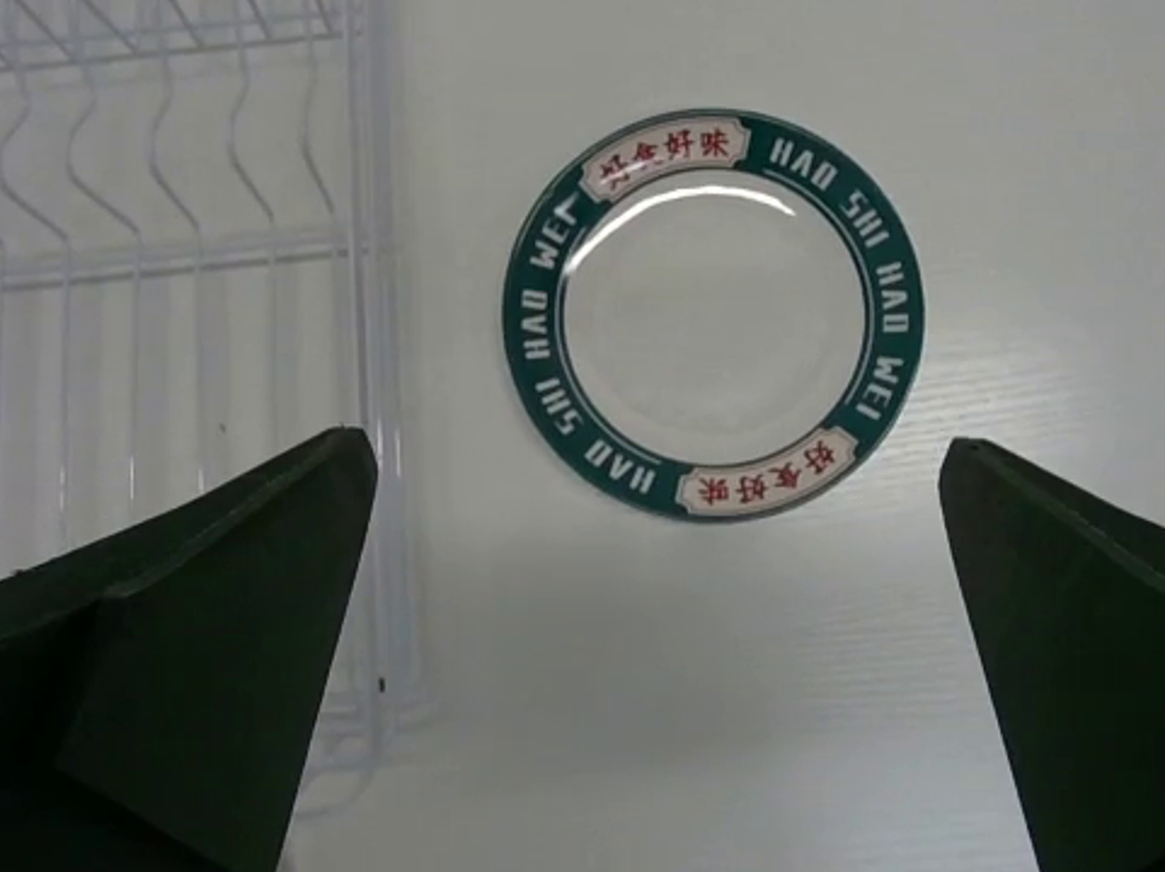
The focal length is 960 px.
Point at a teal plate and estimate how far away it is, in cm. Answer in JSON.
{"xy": [715, 313], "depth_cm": 42.3}
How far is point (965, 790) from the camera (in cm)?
38.2
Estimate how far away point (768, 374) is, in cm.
41.7
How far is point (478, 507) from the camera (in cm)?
41.0
